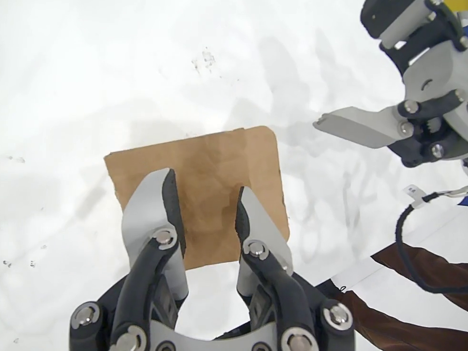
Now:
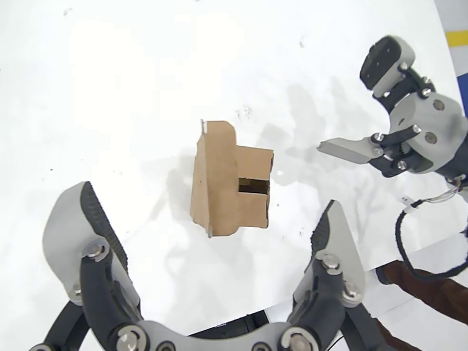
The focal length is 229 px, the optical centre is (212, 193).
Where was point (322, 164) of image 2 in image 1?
[308, 146]
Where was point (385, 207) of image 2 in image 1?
[378, 197]
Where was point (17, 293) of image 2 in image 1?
out of view
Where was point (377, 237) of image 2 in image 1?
[370, 231]
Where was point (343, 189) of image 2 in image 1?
[332, 177]
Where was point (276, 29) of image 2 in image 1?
out of view
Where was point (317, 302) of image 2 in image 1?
on the gripper
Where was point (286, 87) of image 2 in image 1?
[258, 41]
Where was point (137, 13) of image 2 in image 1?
out of view
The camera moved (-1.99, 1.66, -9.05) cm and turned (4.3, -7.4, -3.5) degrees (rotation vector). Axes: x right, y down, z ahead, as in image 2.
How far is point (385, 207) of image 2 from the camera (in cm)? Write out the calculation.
In image 1: (378, 197)
Lens distortion: too large to triangulate
Depth by eye: about 35.6 cm
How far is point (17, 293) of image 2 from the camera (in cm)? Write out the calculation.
In image 1: out of view, so can't triangulate
Depth by eye: about 28.0 cm
